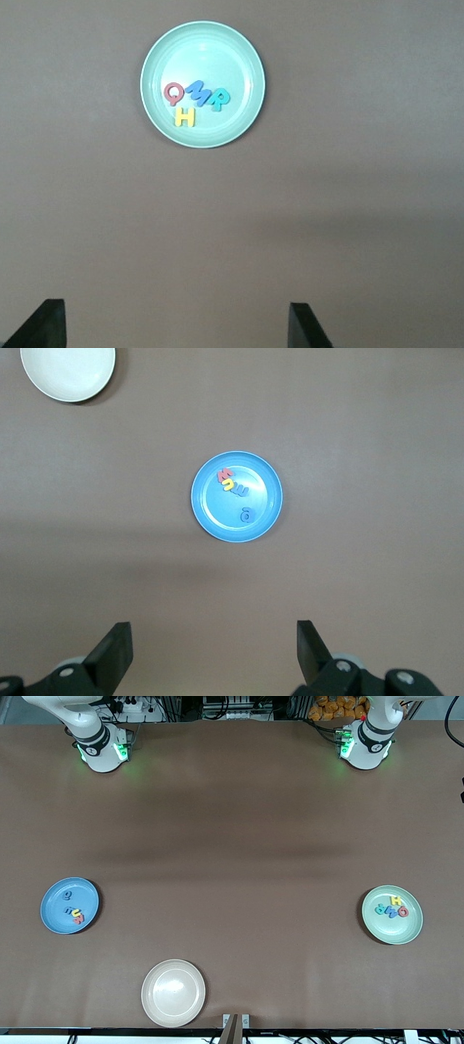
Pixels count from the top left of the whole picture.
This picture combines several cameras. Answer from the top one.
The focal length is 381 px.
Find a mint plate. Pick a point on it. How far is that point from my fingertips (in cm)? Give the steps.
Where the fingertips would meet: pixel (178, 321), depth ≈ 16.4 cm
Mint plate: pixel (209, 46), depth ≈ 61.4 cm
Ahead = object depth - fingertip depth = 61.4 - 16.4 = 45.0 cm
Right of the fingertips ≈ 2.2 cm
Down from the fingertips ≈ -27.6 cm
Distance = √(ahead² + right² + down²) = √(45.0² + 2.2² + (-27.6)²) = 52.8 cm
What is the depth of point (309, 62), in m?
0.617
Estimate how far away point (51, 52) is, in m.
0.634
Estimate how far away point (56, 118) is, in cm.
65.1
